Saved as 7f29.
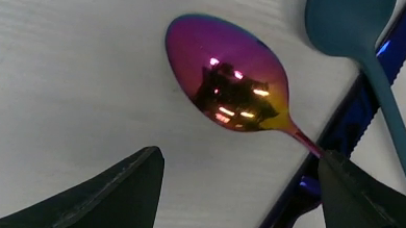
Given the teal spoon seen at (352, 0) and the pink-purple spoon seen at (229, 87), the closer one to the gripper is the pink-purple spoon.
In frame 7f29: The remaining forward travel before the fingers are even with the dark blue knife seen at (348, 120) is 3.2 cm.
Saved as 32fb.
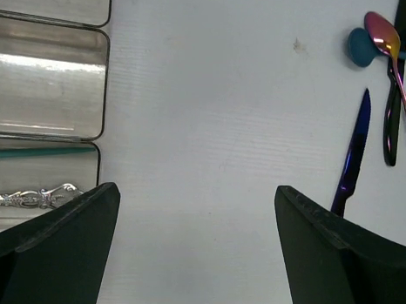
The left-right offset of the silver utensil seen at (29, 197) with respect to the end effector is 14.2 cm left.
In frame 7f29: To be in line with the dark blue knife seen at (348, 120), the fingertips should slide 4.7 cm right.
